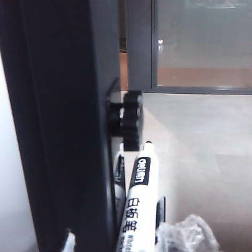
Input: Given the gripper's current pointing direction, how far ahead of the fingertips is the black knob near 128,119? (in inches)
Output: around 0.7 in
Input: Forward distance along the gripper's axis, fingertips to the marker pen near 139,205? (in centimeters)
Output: around 2.2 cm
